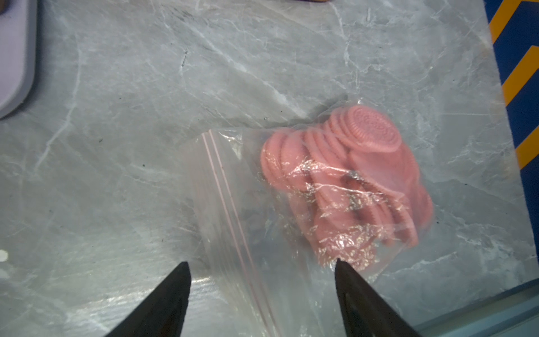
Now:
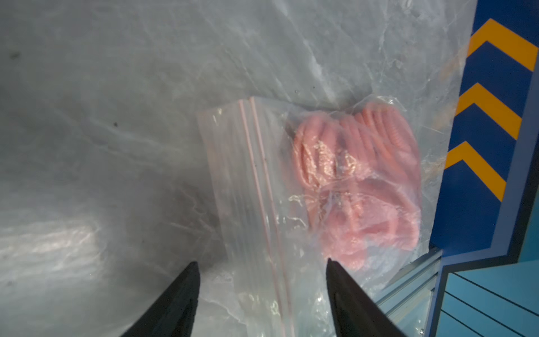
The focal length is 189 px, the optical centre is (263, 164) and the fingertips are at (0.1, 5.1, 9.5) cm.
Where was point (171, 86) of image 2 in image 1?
[172, 137]
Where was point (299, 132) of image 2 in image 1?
[262, 147]
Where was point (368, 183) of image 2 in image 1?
[328, 175]
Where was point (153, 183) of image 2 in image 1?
[166, 199]
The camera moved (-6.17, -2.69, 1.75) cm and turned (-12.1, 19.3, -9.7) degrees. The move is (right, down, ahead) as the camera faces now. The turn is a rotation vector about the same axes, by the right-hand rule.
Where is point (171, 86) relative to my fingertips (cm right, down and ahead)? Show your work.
Match in image 1: (172, 137)
Lens distortion: small
Corrected for the turn = (172, 137) rotated by (12.1, -19.3, 9.7) degrees = (75, 52)
Parallax in x = 75 - 171 = -96 px
Pixels from centre = 75 - 263 = -188 px
Depth = (focal length * move right - pixels from centre * move ahead) / parallax = (189 * (-6.17) - (-188) * 1.75) / (-96) = (-1166.13 - (-329)) / (-96) = -837.13 / (-96) = 8.7 cm
Right of the camera: about -4.3 cm
Down from the camera: about -3.4 cm
From the fingertips = (right, down, depth) - fingertips = (-4.3, -3.4, 8.7) - (0.1, 5.1, 9.5) = (-4.4, -8.5, -0.8) cm
Is that point where the fingertips would close? no
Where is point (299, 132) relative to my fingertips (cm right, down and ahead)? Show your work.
Match in image 1: (262, 147)
Lens distortion: small
Corrected for the turn = (262, 147) rotated by (12.1, -19.3, 9.7) degrees = (201, 97)
Parallax in x = 201 - 299 = -98 px
Pixels from centre = 201 - 263 = -62 px
Depth = (focal length * move right - pixels from centre * move ahead) / parallax = (189 * (-6.17) - (-62) * 1.75) / (-98) = (-1166.13 - (-108.5)) / (-98) = -1057.63 / (-98) = 10.8 cm
Right of the camera = (x - centre x) * depth / focal length = (299 - 263) * 10.8 / 189 = 2.1 cm
Down from the camera = (y - centre y) * depth / focal length = (132 - 164) * 10.8 / 189 = -1.8 cm
From the fingertips = (right, down, depth) - fingertips = (2.1, -1.8, 10.8) - (0.1, 5.1, 9.5) = (2.0, -6.9, 1.3) cm
Is that point where the fingertips would close? no
